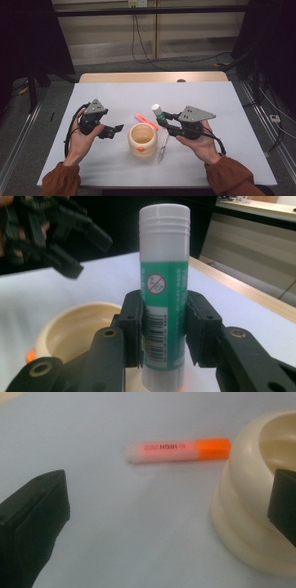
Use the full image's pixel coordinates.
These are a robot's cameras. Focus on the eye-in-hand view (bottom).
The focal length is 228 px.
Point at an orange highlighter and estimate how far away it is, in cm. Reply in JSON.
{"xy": [178, 449], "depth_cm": 25.3}
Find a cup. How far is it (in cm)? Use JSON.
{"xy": [247, 485], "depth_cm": 13.9}
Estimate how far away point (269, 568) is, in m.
0.173
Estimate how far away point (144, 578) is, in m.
0.189
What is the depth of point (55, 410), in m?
0.315
